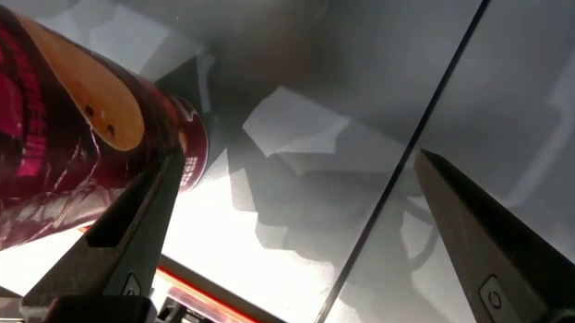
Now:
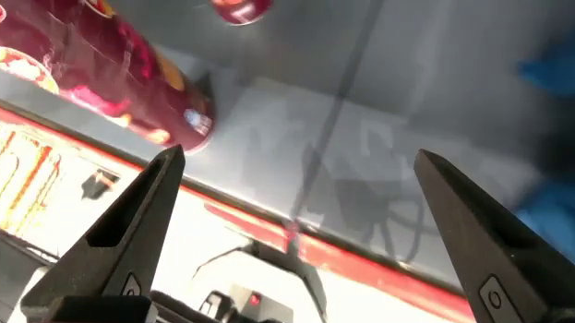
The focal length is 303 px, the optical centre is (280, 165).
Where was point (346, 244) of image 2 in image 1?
out of view
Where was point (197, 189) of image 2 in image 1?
hidden
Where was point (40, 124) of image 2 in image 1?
out of view
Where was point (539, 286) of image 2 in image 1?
on the gripper
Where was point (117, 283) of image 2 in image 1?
on the gripper
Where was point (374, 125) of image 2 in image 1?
hidden
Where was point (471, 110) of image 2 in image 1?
out of view
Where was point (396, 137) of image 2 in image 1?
hidden
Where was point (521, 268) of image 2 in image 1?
on the gripper
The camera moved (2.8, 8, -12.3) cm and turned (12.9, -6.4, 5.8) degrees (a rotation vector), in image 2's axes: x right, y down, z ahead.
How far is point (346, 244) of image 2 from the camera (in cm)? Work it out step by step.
Match in image 1: out of view, so can't triangulate
Estimated depth ≈ 25.5 cm
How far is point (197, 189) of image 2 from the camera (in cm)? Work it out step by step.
Match in image 1: hidden, so can't triangulate
Estimated depth ≈ 30.0 cm
